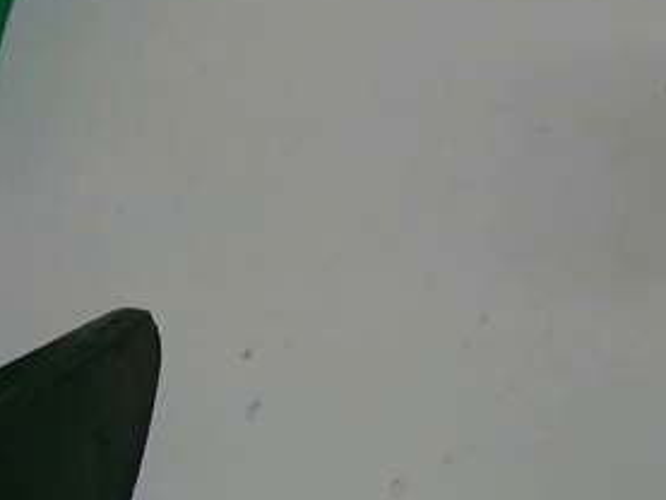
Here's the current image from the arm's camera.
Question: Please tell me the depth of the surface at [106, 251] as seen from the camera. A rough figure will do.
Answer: 56 centimetres

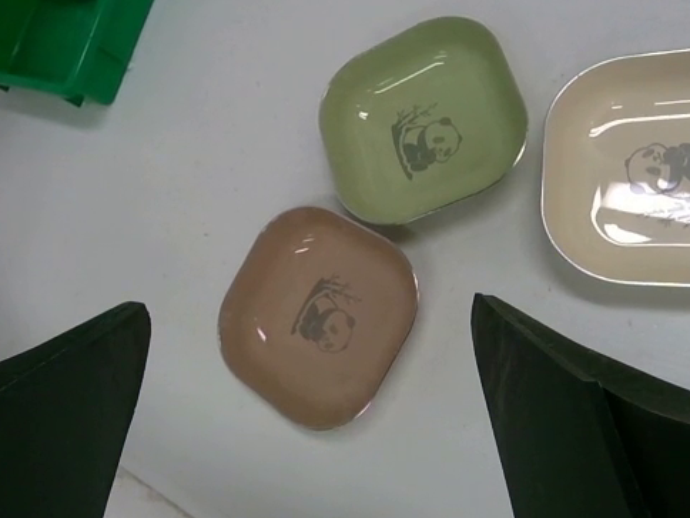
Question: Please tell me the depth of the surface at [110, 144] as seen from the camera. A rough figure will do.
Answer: 58 centimetres

